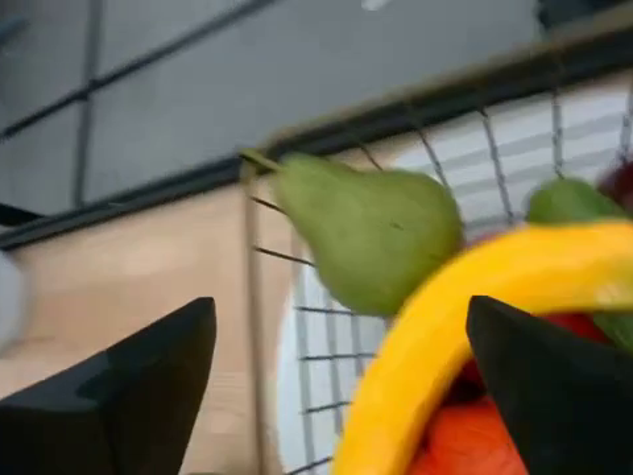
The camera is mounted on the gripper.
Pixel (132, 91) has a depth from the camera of 1.85 meters.
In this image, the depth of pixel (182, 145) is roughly 1.63 meters.
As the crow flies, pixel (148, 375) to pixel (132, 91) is 2.06 meters.
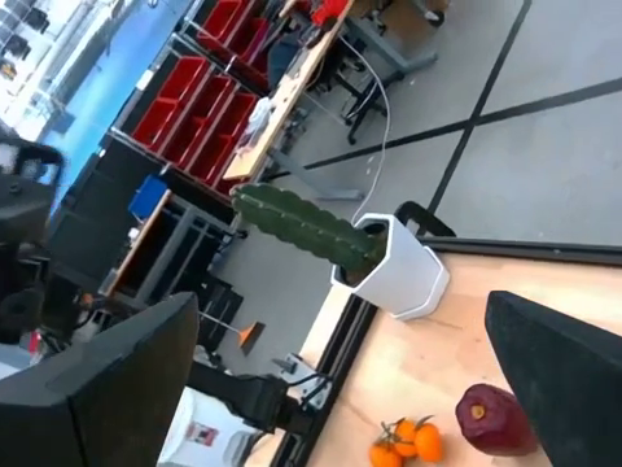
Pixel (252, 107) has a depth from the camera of 4.50 meters.
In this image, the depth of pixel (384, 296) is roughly 0.63 meters.
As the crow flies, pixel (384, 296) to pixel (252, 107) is 4.20 meters.
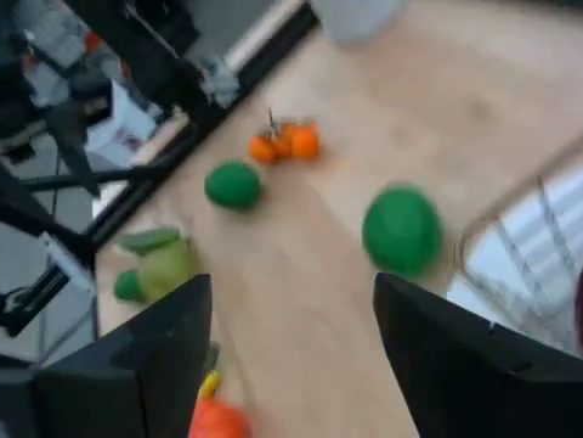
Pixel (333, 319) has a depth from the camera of 0.40 meters.
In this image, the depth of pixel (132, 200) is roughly 0.73 meters.
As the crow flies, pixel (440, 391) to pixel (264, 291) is 0.39 meters.
